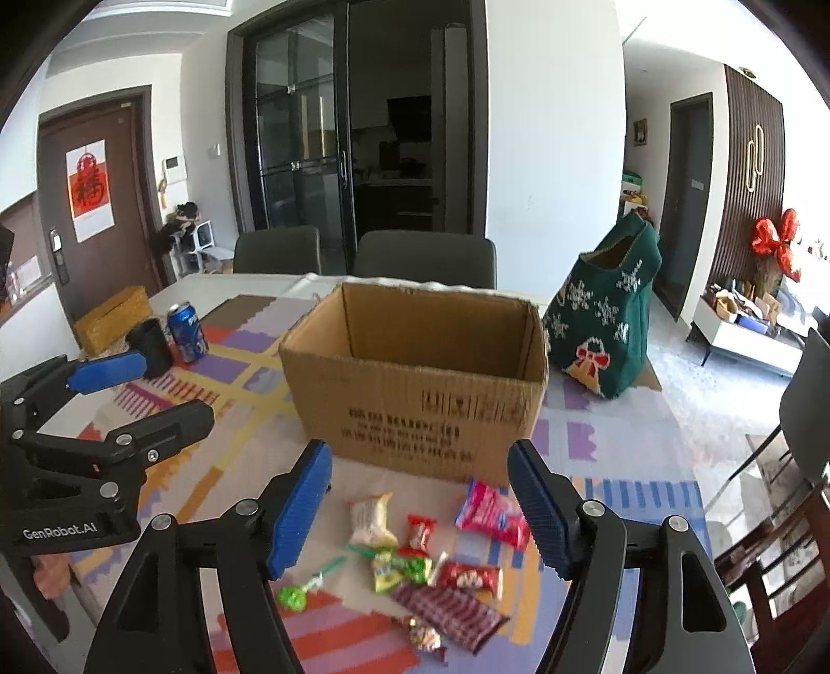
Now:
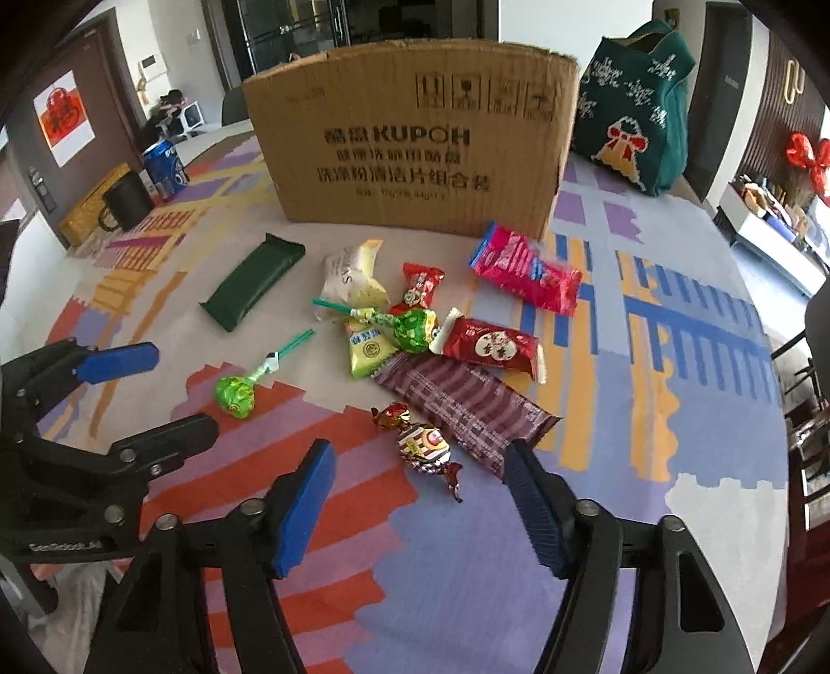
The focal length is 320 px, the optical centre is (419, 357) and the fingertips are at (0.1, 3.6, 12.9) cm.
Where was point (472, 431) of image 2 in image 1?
[454, 628]
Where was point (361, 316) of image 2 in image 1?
[382, 560]
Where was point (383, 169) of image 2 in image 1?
[393, 441]
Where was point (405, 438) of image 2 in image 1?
[413, 634]
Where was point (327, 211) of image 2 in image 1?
[346, 452]
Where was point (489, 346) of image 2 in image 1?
[466, 581]
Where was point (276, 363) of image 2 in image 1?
[320, 580]
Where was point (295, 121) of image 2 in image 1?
[324, 394]
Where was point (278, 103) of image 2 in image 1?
[310, 378]
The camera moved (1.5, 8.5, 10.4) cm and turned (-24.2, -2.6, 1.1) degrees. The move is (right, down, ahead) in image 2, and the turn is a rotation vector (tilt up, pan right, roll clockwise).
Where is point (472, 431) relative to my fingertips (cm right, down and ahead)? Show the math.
In image 1: (454, 628)
Lens distortion: too large to triangulate
Depth by eye: about 15.5 cm
Right of the camera = (x - centre x) * depth / focal length = (472 - 419) * 15.5 / 320 = 2.6 cm
Down from the camera = (y - centre y) * depth / focal length = (431 - 357) * 15.5 / 320 = 3.6 cm
Offset = (right, down, depth) - fingertips = (2.6, 3.6, 15.5) - (0.1, 3.6, 12.9) = (2.5, 0.0, 2.6) cm
Would closing now pinch that exact spot? no
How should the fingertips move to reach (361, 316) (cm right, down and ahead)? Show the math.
In image 1: (382, 560)
Lens distortion: too large to triangulate
Depth by eye: about 17.7 cm
Right of the camera = (x - centre x) * depth / focal length = (361 - 419) * 17.7 / 320 = -3.2 cm
Down from the camera = (y - centre y) * depth / focal length = (316 - 357) * 17.7 / 320 = -2.3 cm
Offset = (right, down, depth) - fingertips = (-3.2, -2.3, 17.7) - (0.1, 3.6, 12.9) = (-3.3, -5.9, 4.8) cm
Would closing now pinch that exact spot? no
